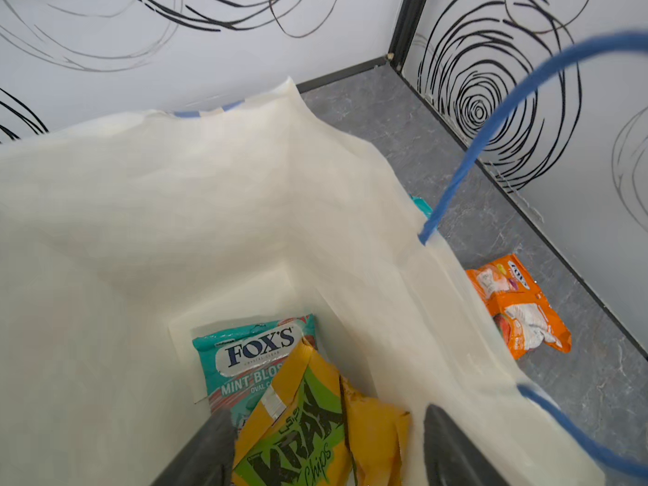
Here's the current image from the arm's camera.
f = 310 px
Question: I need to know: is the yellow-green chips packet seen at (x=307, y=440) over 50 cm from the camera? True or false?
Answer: False.

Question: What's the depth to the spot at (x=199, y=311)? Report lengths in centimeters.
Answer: 36.7 cm.

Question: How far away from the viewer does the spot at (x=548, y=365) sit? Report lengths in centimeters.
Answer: 39.6 cm.

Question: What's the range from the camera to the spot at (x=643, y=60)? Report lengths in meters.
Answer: 0.348 m.

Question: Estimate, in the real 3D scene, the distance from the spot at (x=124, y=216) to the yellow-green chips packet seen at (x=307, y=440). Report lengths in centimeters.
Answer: 23.3 cm.

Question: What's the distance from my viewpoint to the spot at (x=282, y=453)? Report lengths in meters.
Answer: 0.291 m.

